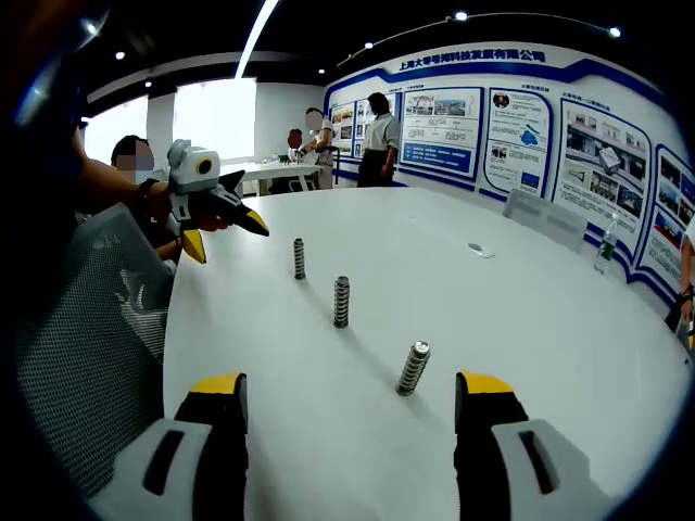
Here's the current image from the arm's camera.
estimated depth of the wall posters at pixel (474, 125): 1.70 m
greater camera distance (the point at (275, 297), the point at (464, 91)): the point at (464, 91)
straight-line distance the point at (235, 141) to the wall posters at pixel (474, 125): 3.91 m
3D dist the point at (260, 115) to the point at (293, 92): 0.86 m
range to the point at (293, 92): 3.54 m
